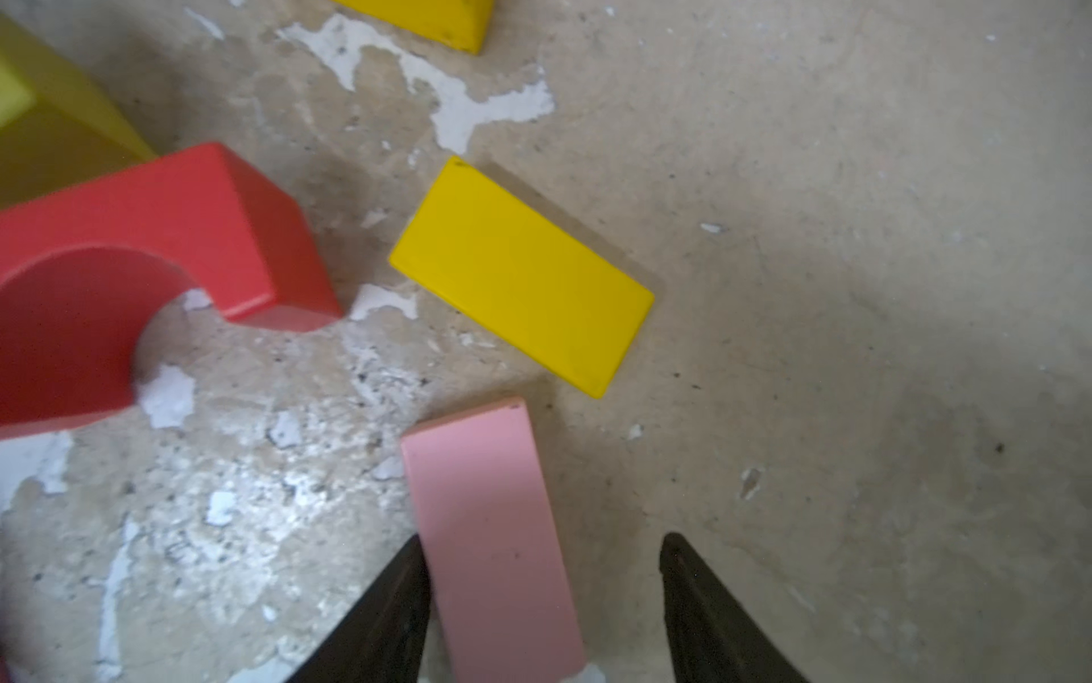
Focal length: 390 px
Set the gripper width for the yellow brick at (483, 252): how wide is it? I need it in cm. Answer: 2.7
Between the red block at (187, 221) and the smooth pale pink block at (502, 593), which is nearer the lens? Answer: red block
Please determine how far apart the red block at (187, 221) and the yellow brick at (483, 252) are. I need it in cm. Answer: 5.2
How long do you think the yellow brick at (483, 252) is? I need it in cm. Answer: 5.7
